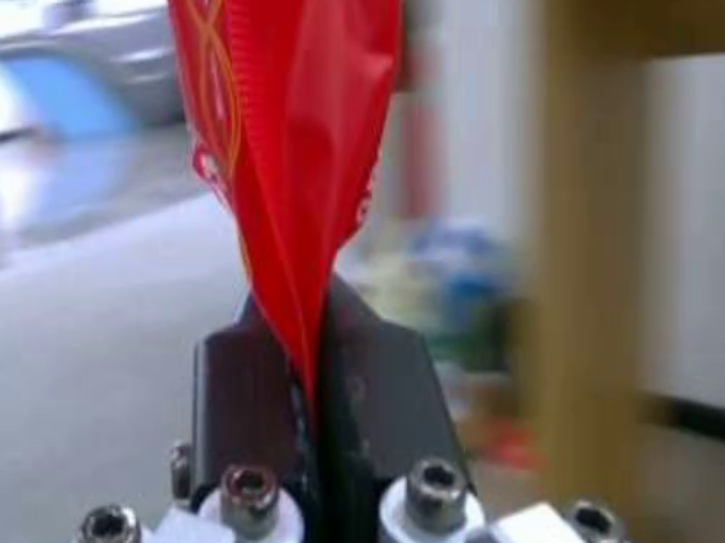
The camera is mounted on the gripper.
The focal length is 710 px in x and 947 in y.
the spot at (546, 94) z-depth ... 79.1 cm
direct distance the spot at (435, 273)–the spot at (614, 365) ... 64.6 cm
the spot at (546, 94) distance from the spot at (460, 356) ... 76.2 cm
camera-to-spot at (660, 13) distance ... 90.7 cm
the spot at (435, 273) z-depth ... 152.6 cm
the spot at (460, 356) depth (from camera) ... 150.4 cm
